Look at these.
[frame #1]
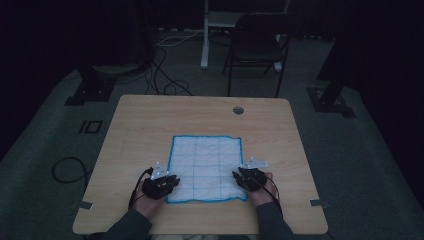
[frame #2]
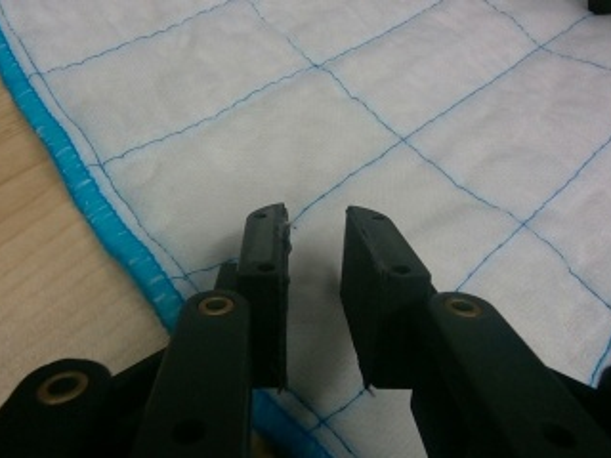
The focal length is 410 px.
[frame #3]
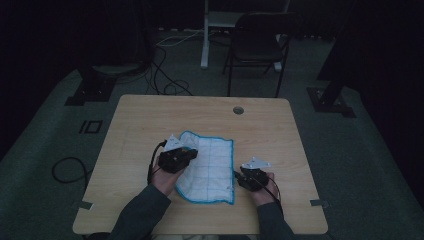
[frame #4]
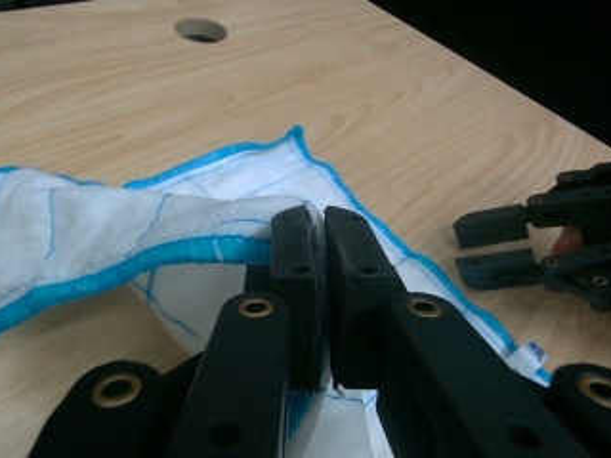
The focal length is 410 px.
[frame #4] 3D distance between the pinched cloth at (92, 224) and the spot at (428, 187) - 9.3 in
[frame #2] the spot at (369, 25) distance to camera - 7.0 in
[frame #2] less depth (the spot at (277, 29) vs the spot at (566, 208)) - the spot at (566, 208)
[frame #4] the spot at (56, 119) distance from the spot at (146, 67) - 3.6 in
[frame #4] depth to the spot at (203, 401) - 2.0 in
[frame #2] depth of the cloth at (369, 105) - 6.0 in
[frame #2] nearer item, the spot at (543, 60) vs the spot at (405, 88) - the spot at (405, 88)
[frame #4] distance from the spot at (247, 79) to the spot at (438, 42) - 11.8 in
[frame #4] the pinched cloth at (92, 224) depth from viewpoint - 5.9 in
